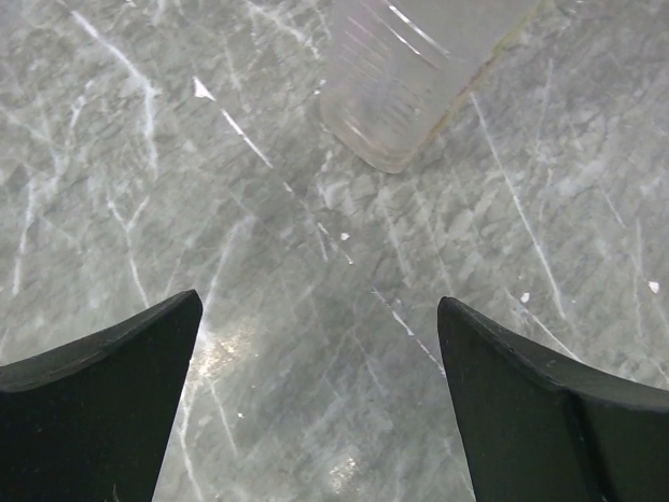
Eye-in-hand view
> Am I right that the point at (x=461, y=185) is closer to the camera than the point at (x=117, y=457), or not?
No.
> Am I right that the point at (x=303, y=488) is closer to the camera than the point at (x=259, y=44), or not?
Yes.
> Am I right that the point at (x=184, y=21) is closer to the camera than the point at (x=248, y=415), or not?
No.
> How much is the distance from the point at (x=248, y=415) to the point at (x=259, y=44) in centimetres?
About 28.6 centimeters.
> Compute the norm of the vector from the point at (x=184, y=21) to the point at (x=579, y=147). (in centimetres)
About 34.2 centimeters.
